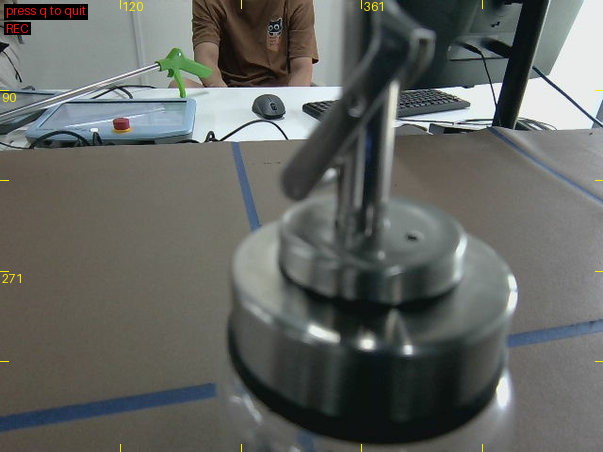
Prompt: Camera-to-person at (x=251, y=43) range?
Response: I'd say 161.8cm.

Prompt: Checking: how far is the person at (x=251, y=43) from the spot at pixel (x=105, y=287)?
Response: I'd say 147.7cm.

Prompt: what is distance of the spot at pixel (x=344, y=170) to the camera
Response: Maybe 16.5cm.

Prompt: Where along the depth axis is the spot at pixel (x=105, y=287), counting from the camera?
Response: Close to 33.1cm.

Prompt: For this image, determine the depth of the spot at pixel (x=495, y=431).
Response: It's 24.4cm away.

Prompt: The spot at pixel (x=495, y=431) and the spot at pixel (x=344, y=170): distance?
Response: Looks like 18.3cm.

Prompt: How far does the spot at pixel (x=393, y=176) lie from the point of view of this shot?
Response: 53.1cm, roughly.

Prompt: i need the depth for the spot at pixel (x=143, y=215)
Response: Looks like 42.4cm.

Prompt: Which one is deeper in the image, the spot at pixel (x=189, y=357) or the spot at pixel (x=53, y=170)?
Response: The spot at pixel (x=53, y=170) is farther.

